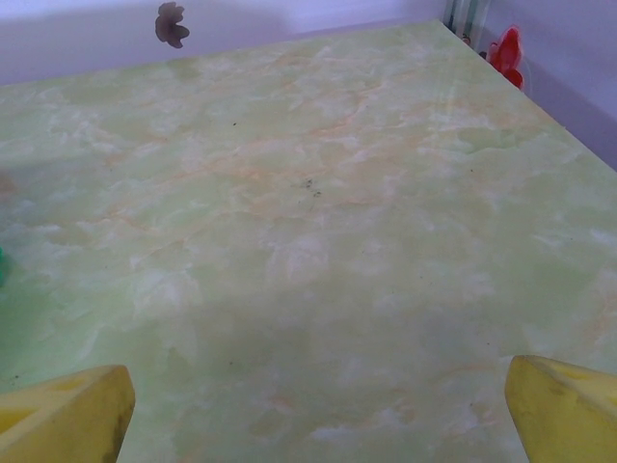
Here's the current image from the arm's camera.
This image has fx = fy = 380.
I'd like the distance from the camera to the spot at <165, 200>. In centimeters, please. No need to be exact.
Approx. 24 centimeters.
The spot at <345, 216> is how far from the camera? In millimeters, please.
Approx. 219 millimeters.
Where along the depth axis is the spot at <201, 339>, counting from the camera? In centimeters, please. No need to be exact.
Approx. 17 centimeters.
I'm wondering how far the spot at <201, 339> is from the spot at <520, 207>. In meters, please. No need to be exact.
Approx. 0.19 meters.
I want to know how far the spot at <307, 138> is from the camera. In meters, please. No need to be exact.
Approx. 0.27 meters.
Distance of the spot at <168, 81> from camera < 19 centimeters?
Nope.
